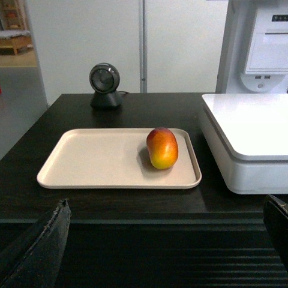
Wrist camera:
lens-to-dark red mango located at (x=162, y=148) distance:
17.8 inches.
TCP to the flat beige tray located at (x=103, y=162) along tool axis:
13.3 inches.
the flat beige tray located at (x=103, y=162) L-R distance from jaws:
Left 3.6 inches.
